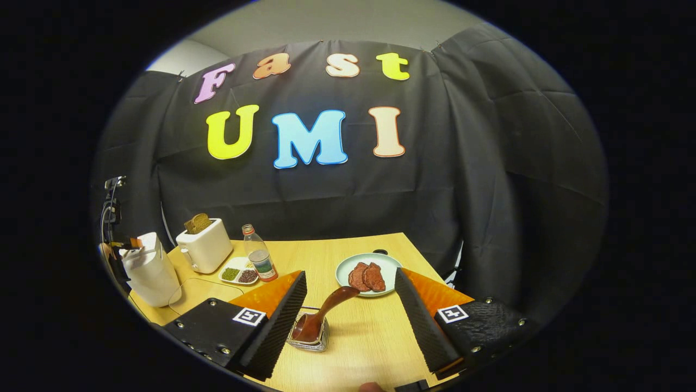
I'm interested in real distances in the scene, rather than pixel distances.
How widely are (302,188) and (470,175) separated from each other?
31.96 inches

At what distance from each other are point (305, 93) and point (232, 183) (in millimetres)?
650

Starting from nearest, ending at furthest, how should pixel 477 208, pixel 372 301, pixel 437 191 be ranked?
pixel 372 301 < pixel 477 208 < pixel 437 191

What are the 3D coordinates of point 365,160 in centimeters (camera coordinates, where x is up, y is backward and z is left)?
(20.5, -81.7, -7.6)

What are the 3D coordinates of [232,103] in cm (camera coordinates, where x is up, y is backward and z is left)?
(59.3, -66.0, 64.3)

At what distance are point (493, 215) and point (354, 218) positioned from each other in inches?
27.02

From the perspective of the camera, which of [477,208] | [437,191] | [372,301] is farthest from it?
[437,191]

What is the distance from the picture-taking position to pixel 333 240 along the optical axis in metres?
0.726

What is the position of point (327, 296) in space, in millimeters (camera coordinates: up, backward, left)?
(-294, -394, 59)

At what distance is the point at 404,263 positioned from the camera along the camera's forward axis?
0.516m

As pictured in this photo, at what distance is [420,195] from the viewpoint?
85.0 cm

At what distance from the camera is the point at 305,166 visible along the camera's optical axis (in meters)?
0.801

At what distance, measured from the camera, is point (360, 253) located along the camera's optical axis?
609mm

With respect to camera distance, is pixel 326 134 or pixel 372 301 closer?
pixel 372 301

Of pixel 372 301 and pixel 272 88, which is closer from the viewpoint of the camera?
pixel 372 301

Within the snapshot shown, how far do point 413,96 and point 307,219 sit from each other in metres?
0.940

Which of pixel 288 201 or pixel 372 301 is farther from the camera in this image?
pixel 288 201

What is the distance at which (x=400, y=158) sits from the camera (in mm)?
819

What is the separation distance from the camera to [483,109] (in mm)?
572

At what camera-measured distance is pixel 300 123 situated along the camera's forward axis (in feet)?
2.488

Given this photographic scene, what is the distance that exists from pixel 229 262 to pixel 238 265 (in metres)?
0.061

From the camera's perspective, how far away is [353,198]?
2.776ft

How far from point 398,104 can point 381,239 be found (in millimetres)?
763
